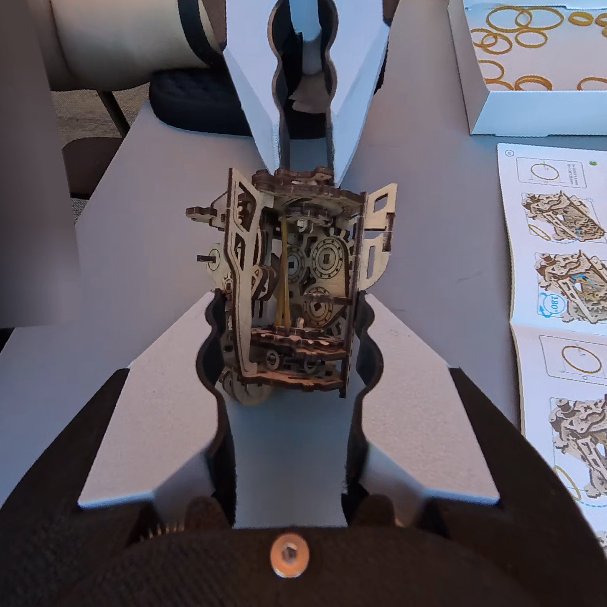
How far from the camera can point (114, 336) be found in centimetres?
20.5

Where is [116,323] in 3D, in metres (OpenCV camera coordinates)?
(-0.118, 0.014, 0.208)

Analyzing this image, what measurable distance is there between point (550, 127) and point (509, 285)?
142 millimetres

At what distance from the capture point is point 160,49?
0.28 meters

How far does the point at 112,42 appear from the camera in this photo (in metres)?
0.29

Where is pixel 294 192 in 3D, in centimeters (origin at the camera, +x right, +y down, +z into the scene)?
(-0.4, -4.2, 13.1)

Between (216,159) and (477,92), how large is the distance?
0.20 meters

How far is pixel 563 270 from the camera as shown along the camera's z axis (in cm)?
20.7

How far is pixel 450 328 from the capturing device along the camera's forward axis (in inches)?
7.90

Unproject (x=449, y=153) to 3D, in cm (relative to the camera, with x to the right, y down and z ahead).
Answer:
(11.0, -11.3, 26.7)

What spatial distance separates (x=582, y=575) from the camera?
5.0 centimetres

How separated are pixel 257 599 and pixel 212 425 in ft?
0.12

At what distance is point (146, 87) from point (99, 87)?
151.5cm

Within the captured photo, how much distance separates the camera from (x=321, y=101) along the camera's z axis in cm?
24.0

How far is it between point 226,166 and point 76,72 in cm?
18.6

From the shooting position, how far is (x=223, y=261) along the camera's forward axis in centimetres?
14.2

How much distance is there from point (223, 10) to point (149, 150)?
0.16 metres

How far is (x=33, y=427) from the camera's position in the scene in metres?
0.18
